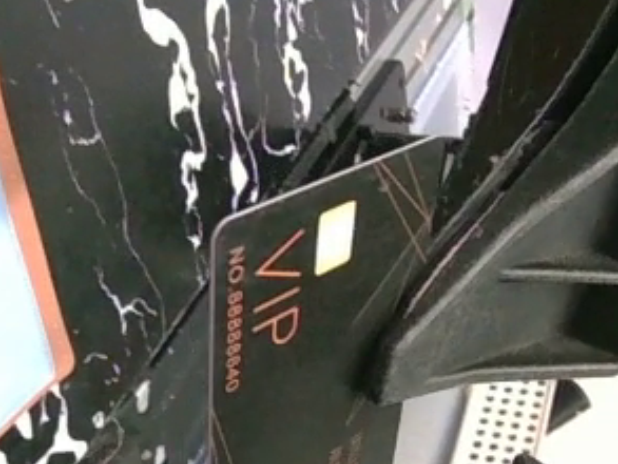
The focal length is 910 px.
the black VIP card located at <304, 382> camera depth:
0.152 m.
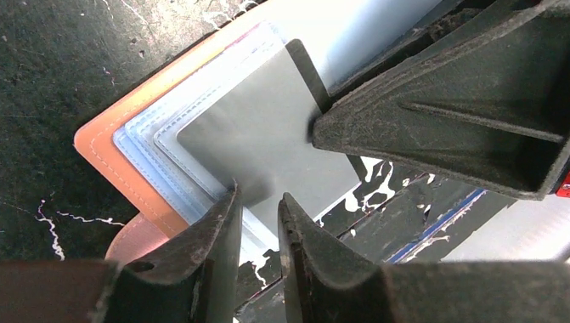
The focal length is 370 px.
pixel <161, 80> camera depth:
0.117 m.
